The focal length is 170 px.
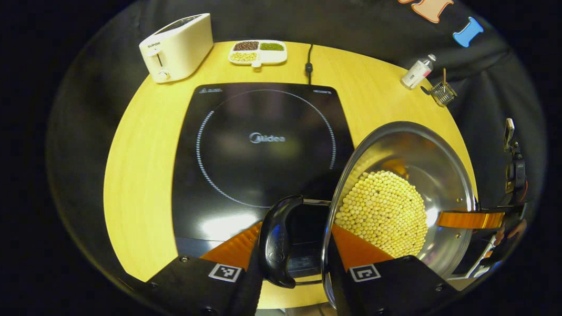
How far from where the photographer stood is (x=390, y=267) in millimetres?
52

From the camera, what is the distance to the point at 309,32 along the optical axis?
1.237ft

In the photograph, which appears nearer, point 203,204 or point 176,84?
point 203,204

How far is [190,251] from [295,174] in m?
0.191

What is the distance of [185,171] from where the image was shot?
0.668 ft

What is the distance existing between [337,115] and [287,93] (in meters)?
0.097

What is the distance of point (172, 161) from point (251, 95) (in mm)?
184

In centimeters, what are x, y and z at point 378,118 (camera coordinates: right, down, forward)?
(22.7, -10.6, 33.7)

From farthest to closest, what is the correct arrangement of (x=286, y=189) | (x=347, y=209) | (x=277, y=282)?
(x=286, y=189) → (x=347, y=209) → (x=277, y=282)

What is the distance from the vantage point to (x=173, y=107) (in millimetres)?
285

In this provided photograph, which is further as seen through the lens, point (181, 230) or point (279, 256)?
point (181, 230)

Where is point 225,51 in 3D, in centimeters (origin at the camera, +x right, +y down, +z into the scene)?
(-17.1, -34.1, 37.2)

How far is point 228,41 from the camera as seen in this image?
0.394 meters

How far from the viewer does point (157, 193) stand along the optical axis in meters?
0.218

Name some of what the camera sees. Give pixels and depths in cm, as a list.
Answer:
- pot (407,194): 18.0 cm
- cooktop (259,158): 22.4 cm

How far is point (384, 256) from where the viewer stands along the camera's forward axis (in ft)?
0.229

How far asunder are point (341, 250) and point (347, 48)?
0.635 metres

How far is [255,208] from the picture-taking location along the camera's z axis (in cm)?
19.8
